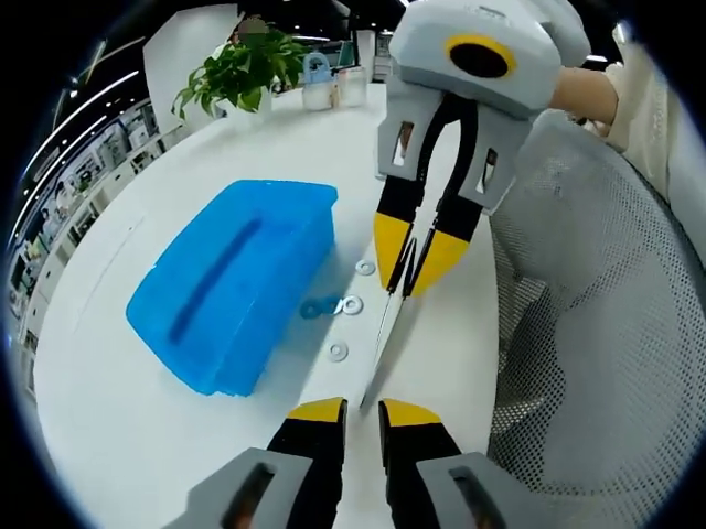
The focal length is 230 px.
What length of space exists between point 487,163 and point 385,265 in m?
0.085

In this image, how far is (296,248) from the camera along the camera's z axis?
0.474 ft

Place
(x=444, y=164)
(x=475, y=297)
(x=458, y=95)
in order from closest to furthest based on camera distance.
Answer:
(x=458, y=95), (x=475, y=297), (x=444, y=164)

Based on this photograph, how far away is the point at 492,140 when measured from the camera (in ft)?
0.307

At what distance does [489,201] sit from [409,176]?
0.046 meters

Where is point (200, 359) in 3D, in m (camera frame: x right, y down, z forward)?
(-0.127, 0.057, 0.139)

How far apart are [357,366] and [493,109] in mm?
175

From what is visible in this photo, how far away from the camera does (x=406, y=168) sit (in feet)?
0.369

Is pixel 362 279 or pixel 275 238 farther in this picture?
pixel 275 238

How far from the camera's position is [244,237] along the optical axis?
212mm

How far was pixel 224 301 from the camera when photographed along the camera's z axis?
6.73 inches

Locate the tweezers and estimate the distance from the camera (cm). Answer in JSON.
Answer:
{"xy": [387, 314], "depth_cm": 16.7}

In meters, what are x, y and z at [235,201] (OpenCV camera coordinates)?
(-0.130, -0.083, 0.195)

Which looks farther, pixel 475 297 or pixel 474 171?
pixel 475 297

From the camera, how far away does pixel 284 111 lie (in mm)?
600

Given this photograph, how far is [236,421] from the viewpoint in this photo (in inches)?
4.70

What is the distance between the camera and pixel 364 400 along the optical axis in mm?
132

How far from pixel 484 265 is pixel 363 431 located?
0.552 feet
